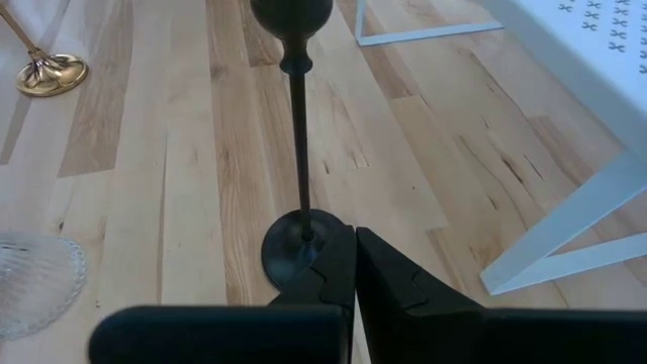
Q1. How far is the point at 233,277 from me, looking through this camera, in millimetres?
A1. 229 mm

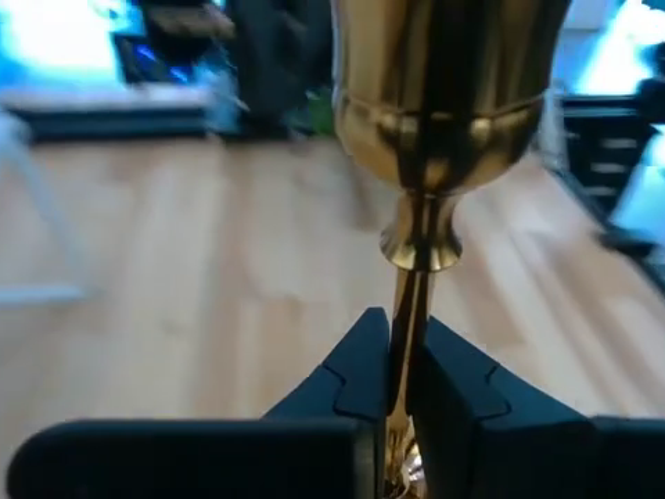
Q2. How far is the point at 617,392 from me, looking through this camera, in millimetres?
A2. 321 mm

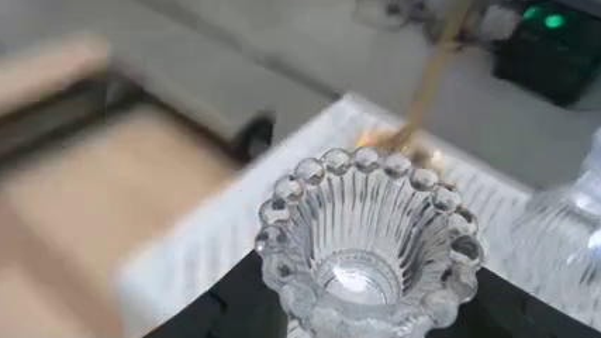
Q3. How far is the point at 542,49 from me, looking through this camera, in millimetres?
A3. 2314 mm

